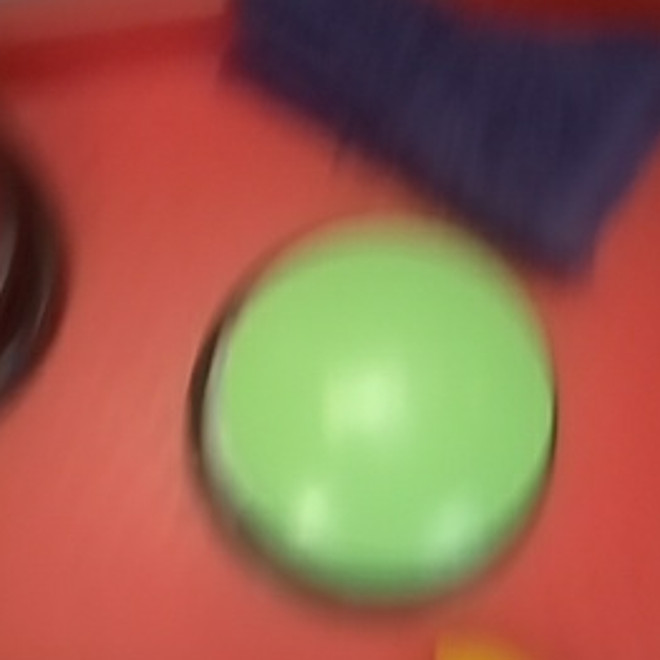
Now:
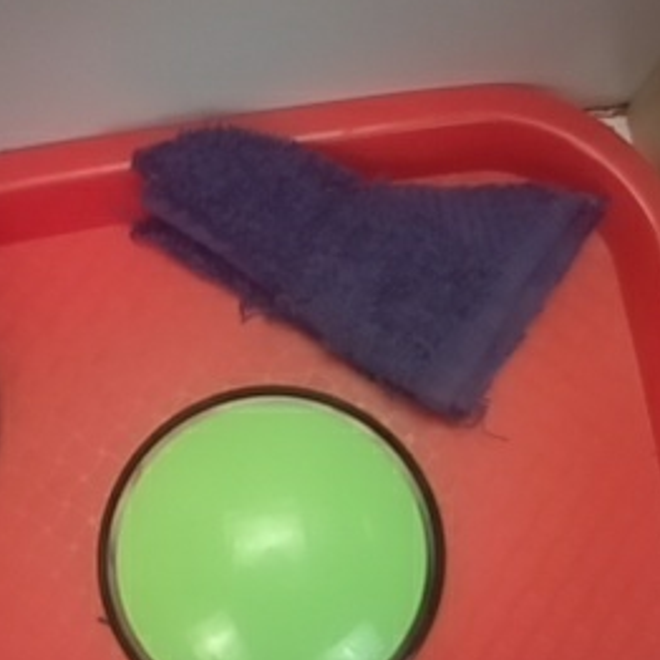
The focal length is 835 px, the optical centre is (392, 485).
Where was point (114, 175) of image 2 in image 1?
[201, 9]
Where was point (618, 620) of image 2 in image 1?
out of view
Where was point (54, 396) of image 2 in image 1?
[132, 248]
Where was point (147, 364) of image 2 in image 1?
[231, 216]
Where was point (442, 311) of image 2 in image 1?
[550, 159]
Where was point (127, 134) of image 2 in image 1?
out of view
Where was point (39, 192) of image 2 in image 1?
[120, 26]
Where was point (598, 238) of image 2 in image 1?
out of view
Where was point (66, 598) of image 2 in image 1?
[146, 463]
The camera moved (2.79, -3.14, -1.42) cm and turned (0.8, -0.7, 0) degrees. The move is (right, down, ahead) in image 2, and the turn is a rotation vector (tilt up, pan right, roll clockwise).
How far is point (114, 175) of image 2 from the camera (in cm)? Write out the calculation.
In image 1: (201, 9)
Lens distortion: too large to triangulate
Depth by eye: about 21.0 cm
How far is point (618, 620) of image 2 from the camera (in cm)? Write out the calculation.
In image 1: out of view, so can't triangulate
Depth by eye: about 23.2 cm
